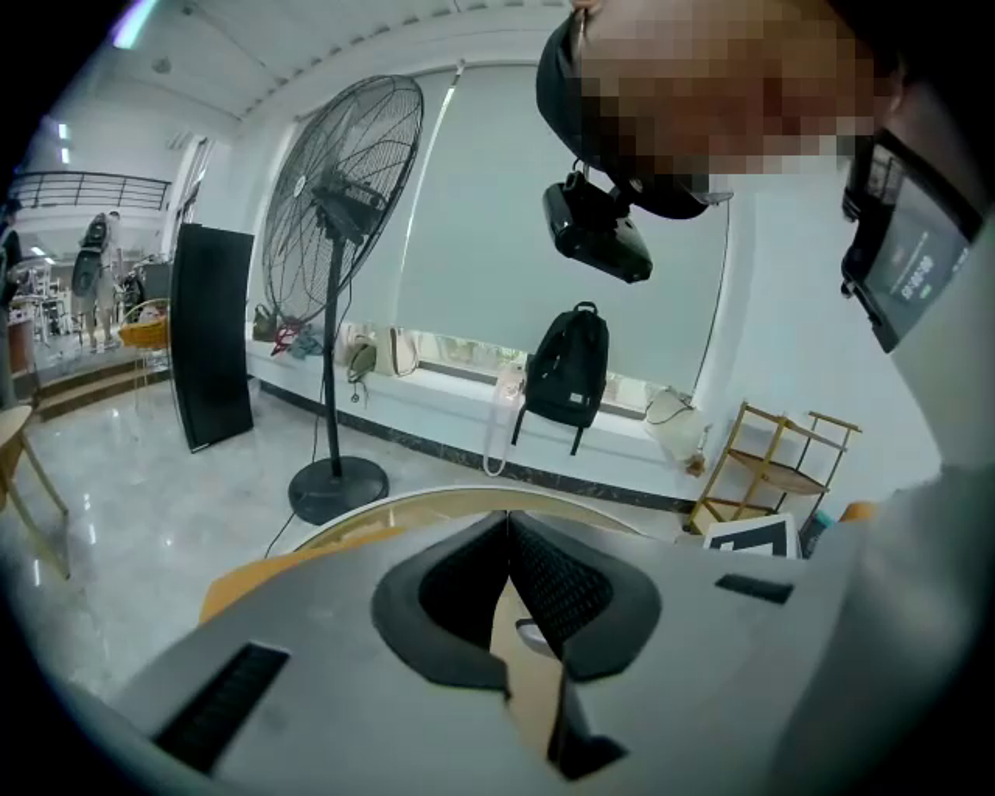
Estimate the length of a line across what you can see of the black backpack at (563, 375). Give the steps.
Actual size: about 33.6 cm
Endpoints: (525, 368), (605, 383)
Apparent size = sqrt((605 - 525)^2 + (383 - 368)^2) = 81 px
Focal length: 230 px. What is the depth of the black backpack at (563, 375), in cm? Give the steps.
Depth = focal length * actual size / apparent size = 230 * 33.6 / 81 = 95.4 cm
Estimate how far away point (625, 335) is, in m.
0.999
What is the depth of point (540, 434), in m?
0.997
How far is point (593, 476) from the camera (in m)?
1.011
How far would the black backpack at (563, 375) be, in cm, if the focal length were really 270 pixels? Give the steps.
Depth = focal length * actual size / apparent size = 270 * 33.6 / 81 = 112.0 cm
